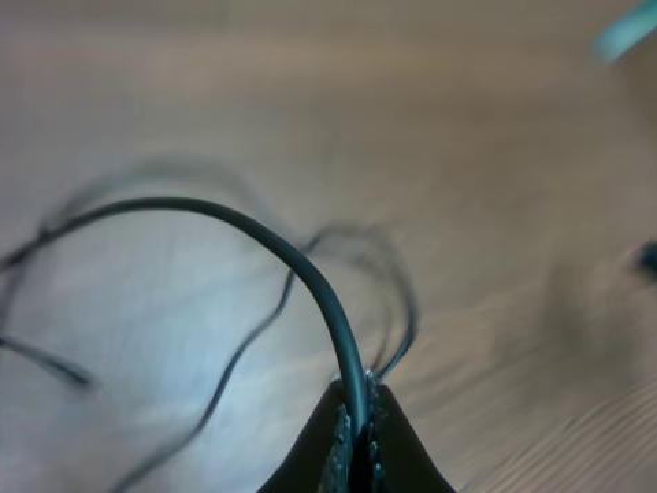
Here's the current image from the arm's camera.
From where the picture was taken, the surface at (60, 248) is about 37.7 cm away.
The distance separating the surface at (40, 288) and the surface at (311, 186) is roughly 25.4 cm.
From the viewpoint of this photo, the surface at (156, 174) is 42.5 cm away.
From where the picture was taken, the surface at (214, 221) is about 42.9 cm away.
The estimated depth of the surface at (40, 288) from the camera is 36.3 cm.
